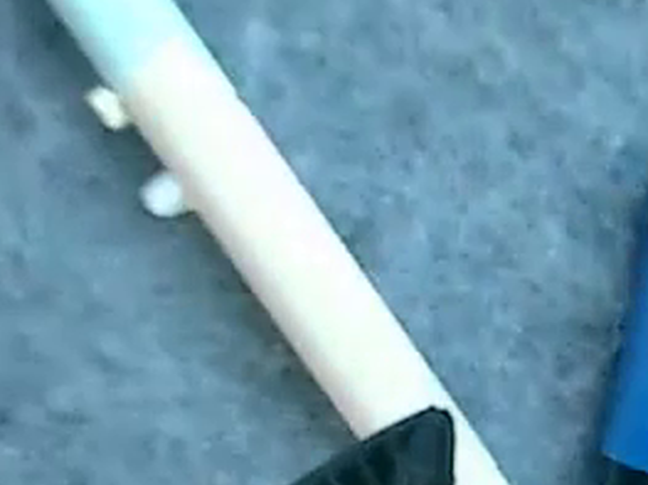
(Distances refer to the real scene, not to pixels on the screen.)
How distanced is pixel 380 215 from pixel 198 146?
0.081ft

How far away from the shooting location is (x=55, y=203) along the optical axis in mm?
152

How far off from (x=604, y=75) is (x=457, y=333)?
0.039 m

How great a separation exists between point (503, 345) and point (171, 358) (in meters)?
0.043

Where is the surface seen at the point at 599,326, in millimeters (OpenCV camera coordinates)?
(36, 11, 142)

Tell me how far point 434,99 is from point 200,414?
0.051 m

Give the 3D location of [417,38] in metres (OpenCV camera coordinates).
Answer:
(0.012, -0.026, 0.144)

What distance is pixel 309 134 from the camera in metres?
0.146

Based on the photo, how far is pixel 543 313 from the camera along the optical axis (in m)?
0.143

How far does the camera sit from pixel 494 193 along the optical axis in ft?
0.470

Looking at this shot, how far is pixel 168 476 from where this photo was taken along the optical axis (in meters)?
0.151

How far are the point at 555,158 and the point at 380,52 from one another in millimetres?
26

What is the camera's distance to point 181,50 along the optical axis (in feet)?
0.454

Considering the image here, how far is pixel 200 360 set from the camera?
5.90 inches

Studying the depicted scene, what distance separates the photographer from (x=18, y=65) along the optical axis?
0.498ft

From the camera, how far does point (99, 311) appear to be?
0.151 m

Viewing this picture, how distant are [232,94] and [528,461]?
0.198 ft

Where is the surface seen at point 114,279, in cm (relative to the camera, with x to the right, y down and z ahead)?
(-2.6, 0.5, 15.1)
